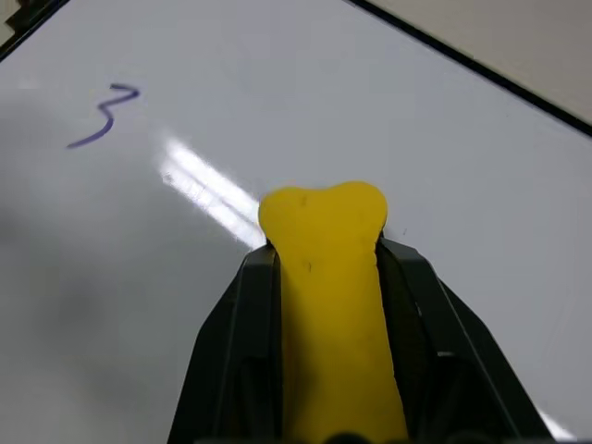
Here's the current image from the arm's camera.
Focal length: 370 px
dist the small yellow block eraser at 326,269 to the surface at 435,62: 98 mm
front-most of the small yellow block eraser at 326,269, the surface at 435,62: the small yellow block eraser at 326,269
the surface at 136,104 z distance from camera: 147 mm
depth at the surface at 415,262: 81 mm
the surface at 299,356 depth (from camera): 82 mm
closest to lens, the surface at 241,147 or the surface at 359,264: the surface at 359,264
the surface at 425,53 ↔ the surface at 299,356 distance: 123 mm
